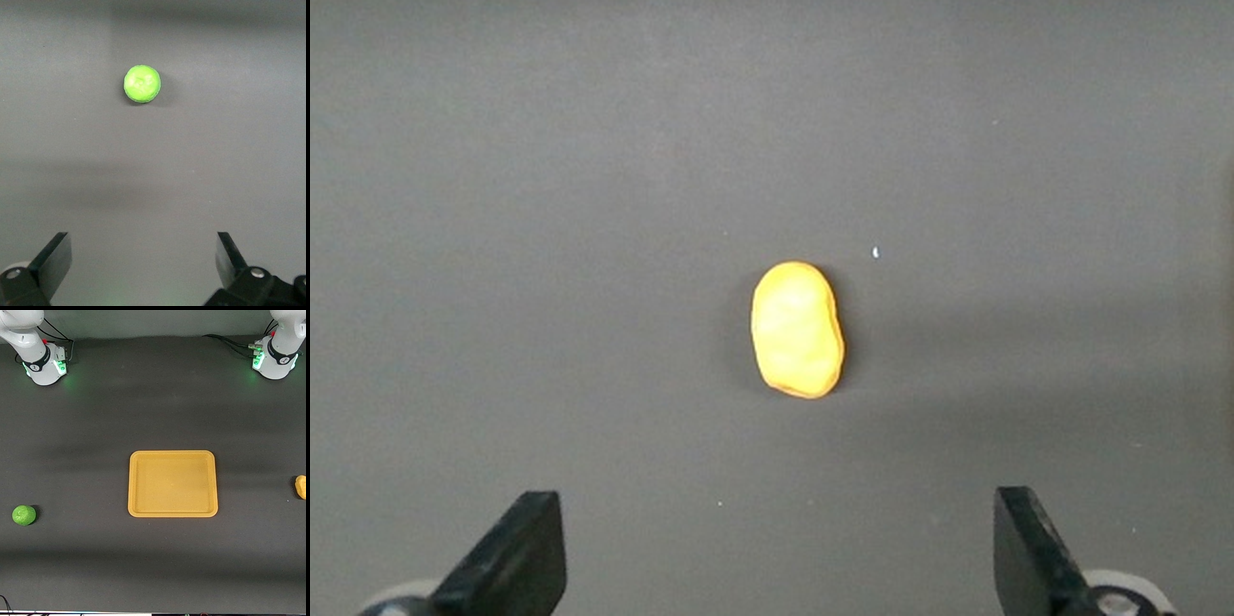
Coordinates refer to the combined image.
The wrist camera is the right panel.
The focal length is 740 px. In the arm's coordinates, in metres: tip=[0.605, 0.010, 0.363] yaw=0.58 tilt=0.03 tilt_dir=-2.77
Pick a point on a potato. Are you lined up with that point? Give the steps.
Potato: at (798, 330)
Going straight down, the gripper lands at: (825, 311)
Error right in the image ≈ -0.017 m
Error up in the image ≈ -0.012 m
Image right, in the arm's axes = (cos(yaw), sin(yaw)) = (cos(0.58), sin(0.58)) = (0.836, 0.548)
Image up, in the arm's axes = (-sin(yaw), cos(yaw)) = (-0.548, 0.836)
Move = error right * image right + error up * image up = -0.017 * (0.836, 0.548) + (-0.012) * (-0.548, 0.836) = (-0.008, -0.019) m
Goal = tip + move = (0.605, 0.010) + (-0.008, -0.019) = (0.597, -0.009) m
Length of the move = sqrt((-0.008)^2 + (-0.019)^2) = 0.021 m
Lined up (within 0.02 m)? 0.021 >= 0.02, so no
